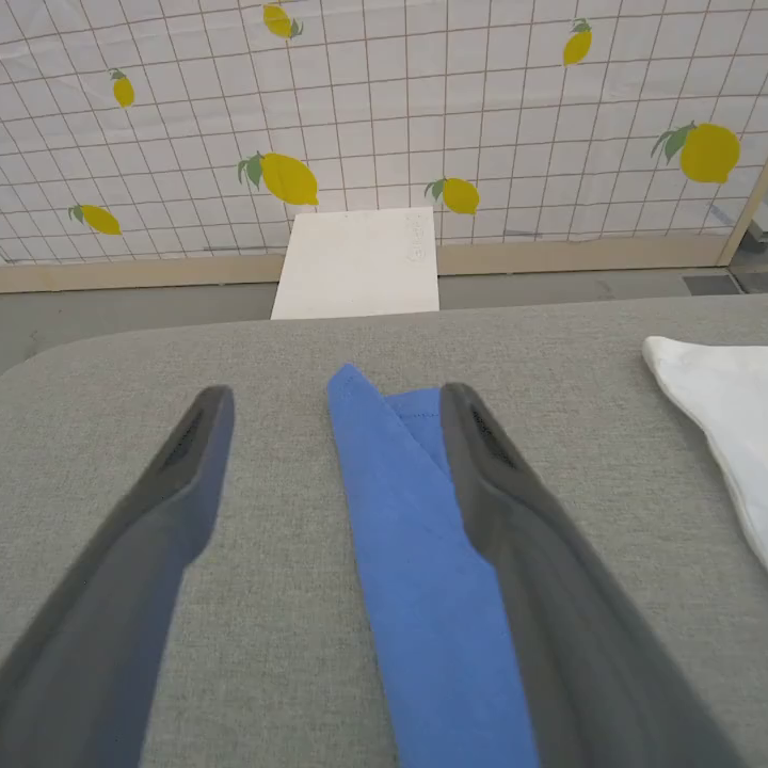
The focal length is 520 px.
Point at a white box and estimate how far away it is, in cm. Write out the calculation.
Pixel: (362, 261)
Endpoints: (283, 267), (437, 259)
Size in the image = √((437 − 283)² + (267 − 259)²) = 154 px
True size ≈ 22.1 cm
Distance = focal length × true size / size in the image = 520 × 22.1 / 154 = 74.6 cm
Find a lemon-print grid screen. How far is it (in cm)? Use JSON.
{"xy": [330, 107], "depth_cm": 71.8}
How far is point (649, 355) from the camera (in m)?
0.291
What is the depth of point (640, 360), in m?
0.296
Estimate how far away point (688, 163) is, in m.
0.720
